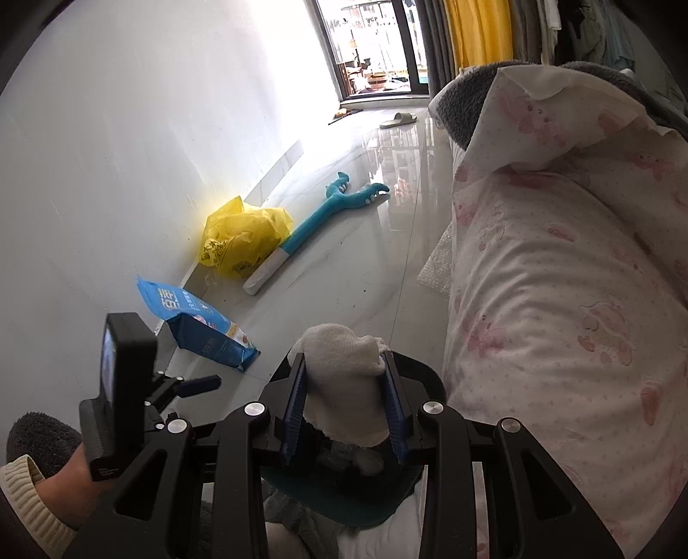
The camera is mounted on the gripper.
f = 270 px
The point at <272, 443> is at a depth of 0.07 m.
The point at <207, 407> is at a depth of 0.63 m.
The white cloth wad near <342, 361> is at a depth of 0.10 m.
